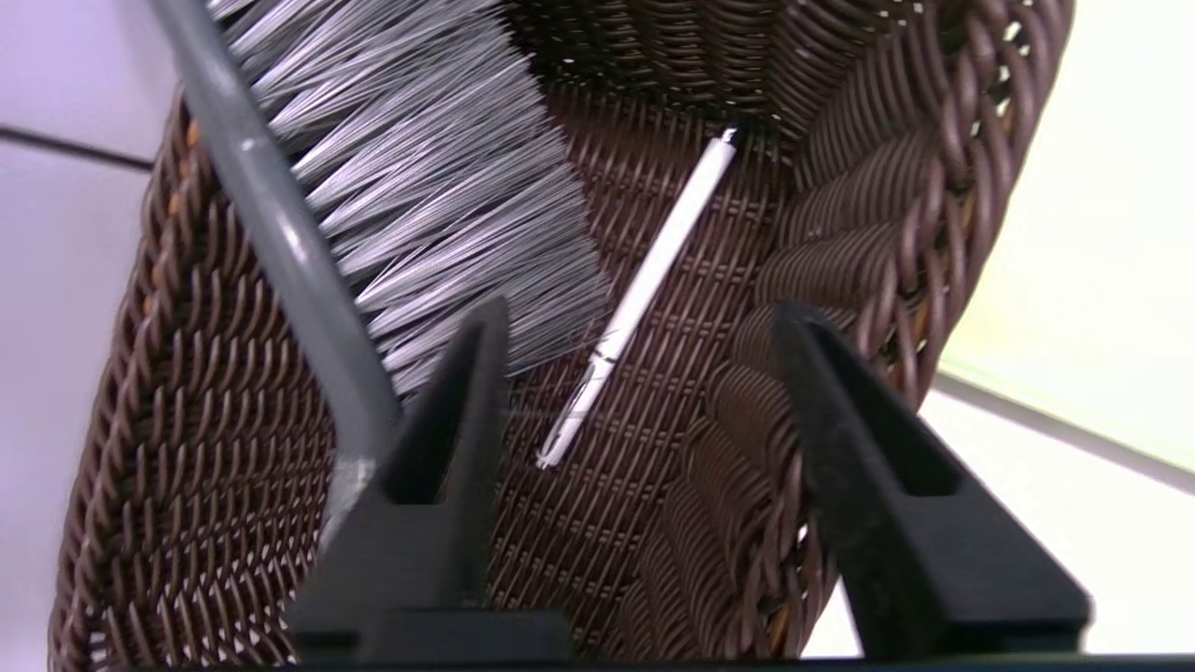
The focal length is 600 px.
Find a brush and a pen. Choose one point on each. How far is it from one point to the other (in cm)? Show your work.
Brush: pixel (421, 176), depth ≈ 12.9 cm
Pen: pixel (642, 298), depth ≈ 21.8 cm
Offset in the image plane ≈ 5.8 cm
Depth offset = 21.8 − 12.9 = 8.9 cm
Straight-line distance = √(offset in the image plane² + depth offset²) = √(5.8² + 8.9²) = 10.6 cm
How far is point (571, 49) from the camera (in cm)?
20.6
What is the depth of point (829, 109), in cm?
16.6
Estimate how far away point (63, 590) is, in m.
0.185
